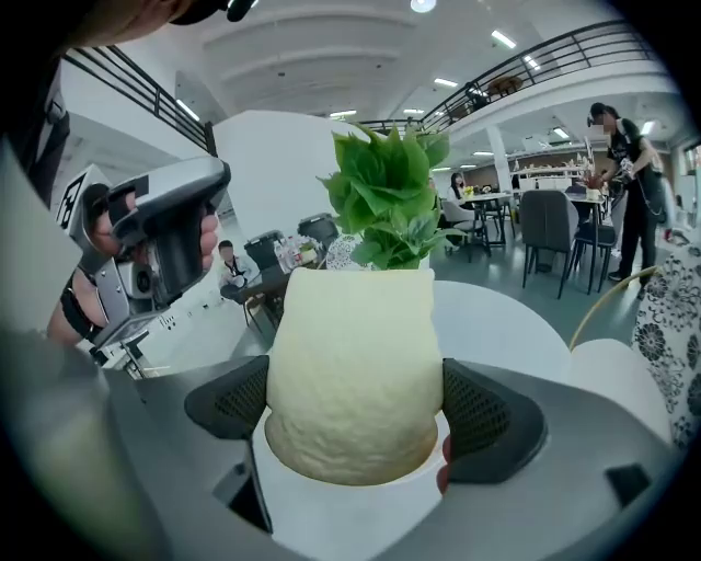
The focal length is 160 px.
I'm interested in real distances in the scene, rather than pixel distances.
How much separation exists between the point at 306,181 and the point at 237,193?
3.924ft

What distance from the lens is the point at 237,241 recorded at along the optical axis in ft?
14.151

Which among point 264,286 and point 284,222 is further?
point 284,222

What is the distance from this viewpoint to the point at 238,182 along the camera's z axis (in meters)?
2.216

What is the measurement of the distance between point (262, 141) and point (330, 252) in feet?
9.482

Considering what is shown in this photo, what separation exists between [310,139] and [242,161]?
4.049 feet

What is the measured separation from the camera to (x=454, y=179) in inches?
96.00

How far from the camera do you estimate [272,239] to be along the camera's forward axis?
211.1 centimetres

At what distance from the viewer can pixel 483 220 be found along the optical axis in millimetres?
1656

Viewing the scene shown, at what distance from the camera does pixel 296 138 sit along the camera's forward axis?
2.300 metres

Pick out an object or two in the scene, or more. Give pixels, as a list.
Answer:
- bread [356,373]

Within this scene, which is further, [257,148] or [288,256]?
[257,148]

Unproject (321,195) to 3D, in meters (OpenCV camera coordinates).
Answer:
(-0.542, -1.449, 2.716)

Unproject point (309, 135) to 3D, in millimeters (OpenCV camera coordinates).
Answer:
(-759, -2528, 2349)

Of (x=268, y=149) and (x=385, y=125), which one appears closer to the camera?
(x=268, y=149)

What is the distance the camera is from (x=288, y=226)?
266.8 centimetres

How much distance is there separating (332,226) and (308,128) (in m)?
1.963

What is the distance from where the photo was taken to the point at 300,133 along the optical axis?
7.512 ft
